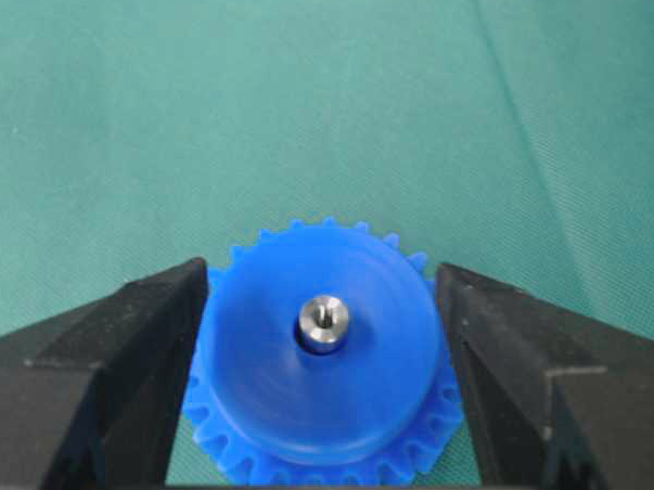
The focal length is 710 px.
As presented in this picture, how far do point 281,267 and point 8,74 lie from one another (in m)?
0.16

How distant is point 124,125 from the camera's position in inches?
10.12

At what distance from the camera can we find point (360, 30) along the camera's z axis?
10.90 inches

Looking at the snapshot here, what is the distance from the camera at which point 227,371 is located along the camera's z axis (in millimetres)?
168

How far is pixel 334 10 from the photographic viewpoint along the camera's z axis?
0.28 m

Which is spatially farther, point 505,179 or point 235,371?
point 505,179

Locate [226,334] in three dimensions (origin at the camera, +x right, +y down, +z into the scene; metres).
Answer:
(-0.025, 0.022, 0.172)

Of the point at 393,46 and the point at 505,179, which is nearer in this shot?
the point at 505,179

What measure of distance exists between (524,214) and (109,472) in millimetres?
168

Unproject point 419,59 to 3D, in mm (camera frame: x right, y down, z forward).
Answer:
(35, -71, 270)

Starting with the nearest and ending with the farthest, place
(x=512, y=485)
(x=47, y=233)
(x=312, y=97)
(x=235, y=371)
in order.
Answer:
(x=512, y=485) < (x=235, y=371) < (x=47, y=233) < (x=312, y=97)

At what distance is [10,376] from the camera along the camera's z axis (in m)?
0.09

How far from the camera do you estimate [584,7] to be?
0.923 feet

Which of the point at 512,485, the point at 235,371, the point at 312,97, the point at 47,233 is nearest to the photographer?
the point at 512,485

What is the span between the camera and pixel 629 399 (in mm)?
88

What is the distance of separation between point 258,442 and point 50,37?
0.640ft

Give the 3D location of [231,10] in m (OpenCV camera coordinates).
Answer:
(-0.038, -0.094, 0.283)

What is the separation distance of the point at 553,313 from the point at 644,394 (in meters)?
0.03

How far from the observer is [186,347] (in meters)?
0.14

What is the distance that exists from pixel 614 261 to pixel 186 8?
0.619 feet

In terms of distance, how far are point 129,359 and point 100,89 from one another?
184 mm

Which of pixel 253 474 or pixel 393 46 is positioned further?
pixel 393 46

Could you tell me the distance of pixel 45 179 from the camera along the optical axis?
0.25 meters
